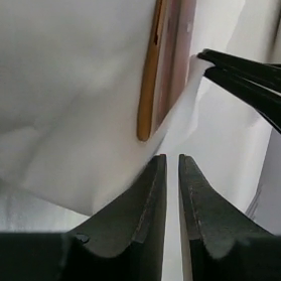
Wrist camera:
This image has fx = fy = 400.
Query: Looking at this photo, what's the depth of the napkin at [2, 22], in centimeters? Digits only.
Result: 9
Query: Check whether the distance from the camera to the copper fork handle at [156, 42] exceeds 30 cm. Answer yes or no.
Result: No.
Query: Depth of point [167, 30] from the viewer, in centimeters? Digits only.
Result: 17
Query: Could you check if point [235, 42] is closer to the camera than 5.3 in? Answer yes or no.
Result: No.
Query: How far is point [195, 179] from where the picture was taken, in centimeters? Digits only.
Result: 11
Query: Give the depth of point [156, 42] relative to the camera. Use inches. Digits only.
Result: 6
